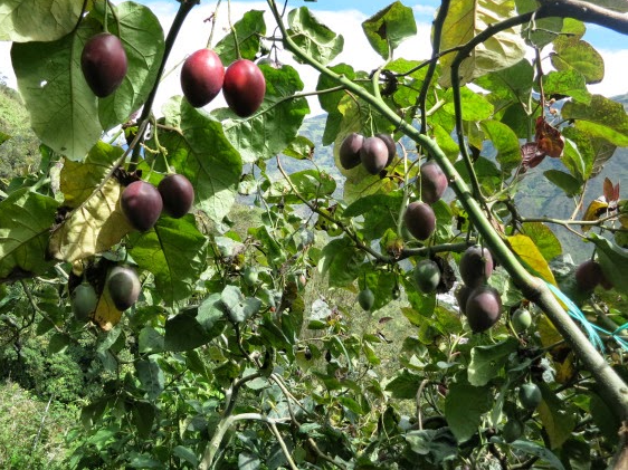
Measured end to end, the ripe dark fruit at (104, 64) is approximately 60 mm.
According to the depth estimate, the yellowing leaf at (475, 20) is 938 mm from the camera.
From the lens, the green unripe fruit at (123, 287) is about 840 mm away.
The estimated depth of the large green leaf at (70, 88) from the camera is 760 mm.
